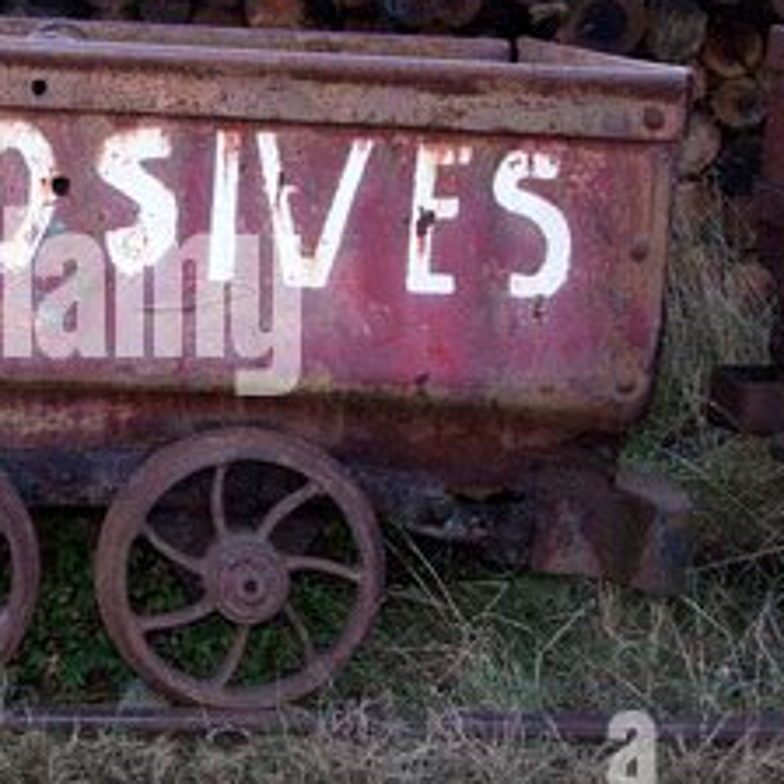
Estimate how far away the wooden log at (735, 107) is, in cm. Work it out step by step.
Opposite edges: (707, 104), (763, 105)
Real size: about 18.6 cm
Size in pixels = sqrt((763 - 707)^2 + (105 - 104)^2) = 56 px
Focal length: about 1960 px
Depth = focal length * real size / size in pixels = 1960 * 18.6 / 56 = 651.0 cm
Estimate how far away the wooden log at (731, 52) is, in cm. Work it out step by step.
Opposite edges: (700, 48), (764, 48)
Real size: about 21.4 cm
Size in pixels = 764 - 700 = 64 px
Depth = focal length * real size / size in pixels = 1960 * 21.4 / 64 = 655.4 cm
